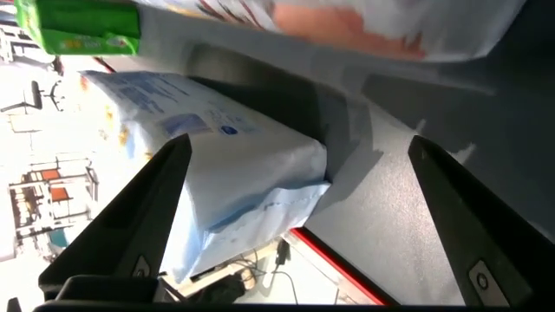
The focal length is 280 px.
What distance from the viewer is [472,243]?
8.2cm

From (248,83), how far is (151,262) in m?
0.18

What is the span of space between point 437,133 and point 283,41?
4.76 inches

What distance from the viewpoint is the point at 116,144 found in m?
0.18

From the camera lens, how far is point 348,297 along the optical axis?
0.20 meters

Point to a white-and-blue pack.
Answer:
[244, 174]

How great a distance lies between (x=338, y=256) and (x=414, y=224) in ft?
0.22

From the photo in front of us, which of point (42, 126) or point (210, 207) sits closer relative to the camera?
point (210, 207)

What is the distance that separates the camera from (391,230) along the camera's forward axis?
17.1 centimetres

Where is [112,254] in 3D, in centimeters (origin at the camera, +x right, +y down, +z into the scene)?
(-3.9, 2.4, 6.9)

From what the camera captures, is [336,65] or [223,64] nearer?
[336,65]

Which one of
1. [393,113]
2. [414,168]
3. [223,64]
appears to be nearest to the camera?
[414,168]

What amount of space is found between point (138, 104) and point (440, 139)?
0.17 m

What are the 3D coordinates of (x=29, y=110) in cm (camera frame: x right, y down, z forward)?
(-295.8, -55.1, 347.8)

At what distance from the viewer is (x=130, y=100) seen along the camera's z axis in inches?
7.06

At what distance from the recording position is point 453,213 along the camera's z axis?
3.59 inches

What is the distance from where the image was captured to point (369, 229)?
18.1 centimetres

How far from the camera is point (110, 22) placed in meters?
0.35
